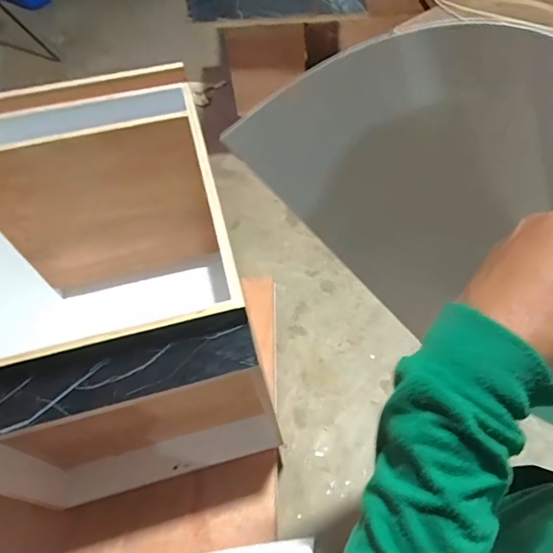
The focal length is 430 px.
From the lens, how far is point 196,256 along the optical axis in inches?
62.50

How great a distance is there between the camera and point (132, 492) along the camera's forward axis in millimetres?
1182

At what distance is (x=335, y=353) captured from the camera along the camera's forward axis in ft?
5.10

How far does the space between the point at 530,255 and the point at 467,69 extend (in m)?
0.23

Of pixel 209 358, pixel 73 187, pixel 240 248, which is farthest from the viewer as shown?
pixel 240 248

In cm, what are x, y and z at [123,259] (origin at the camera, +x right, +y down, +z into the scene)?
(-50.5, -4.4, 153.0)

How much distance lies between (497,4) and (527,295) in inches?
101.19

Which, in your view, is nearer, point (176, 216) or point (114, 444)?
point (114, 444)

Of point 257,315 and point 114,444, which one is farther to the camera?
point 257,315

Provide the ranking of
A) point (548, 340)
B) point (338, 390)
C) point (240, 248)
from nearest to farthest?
1. point (548, 340)
2. point (338, 390)
3. point (240, 248)

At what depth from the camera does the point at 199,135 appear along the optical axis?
42.99 inches

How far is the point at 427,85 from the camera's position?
1.287 ft

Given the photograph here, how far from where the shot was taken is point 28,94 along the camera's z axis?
4.151 feet

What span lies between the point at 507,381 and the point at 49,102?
4.583 feet

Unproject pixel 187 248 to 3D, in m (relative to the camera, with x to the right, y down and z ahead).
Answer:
(-0.301, -0.086, 1.561)

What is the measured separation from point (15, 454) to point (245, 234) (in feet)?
3.76

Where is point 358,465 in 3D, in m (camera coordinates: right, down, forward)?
(0.262, 0.607, 1.302)

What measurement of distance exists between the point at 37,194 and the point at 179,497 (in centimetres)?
92.3

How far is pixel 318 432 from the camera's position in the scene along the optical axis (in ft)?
4.53

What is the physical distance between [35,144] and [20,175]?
10.7cm

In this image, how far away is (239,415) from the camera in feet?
3.90

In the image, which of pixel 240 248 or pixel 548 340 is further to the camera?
pixel 240 248

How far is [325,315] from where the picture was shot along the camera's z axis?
166.4 cm
